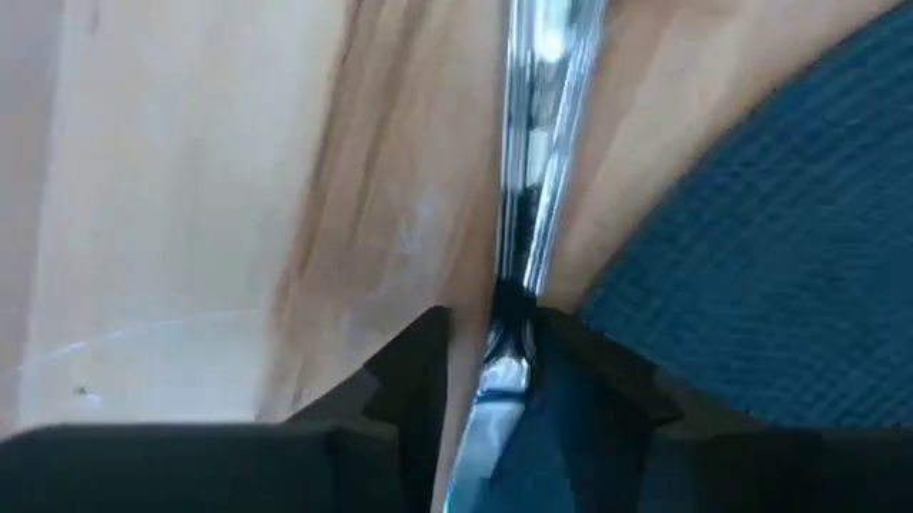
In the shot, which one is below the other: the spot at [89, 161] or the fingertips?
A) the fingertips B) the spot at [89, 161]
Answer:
A
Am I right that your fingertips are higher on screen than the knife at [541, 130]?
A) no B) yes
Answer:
A
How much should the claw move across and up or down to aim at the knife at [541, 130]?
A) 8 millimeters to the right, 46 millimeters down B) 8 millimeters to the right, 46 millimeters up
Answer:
B
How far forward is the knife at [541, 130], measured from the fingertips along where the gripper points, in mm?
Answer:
6 millimeters
